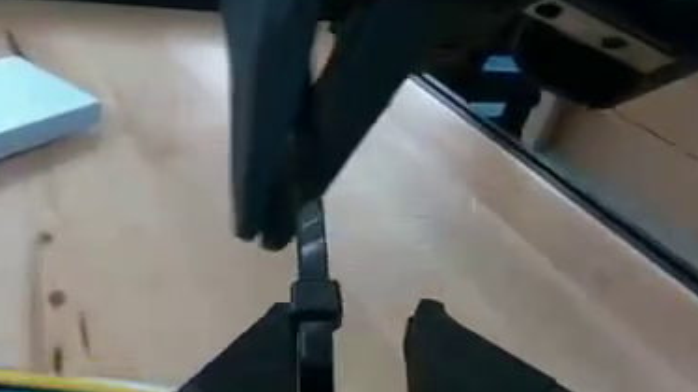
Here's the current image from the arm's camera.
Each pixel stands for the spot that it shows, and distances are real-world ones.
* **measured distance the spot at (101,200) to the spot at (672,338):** 0.20 meters
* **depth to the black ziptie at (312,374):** 0.09 meters
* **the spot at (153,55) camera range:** 0.32 meters
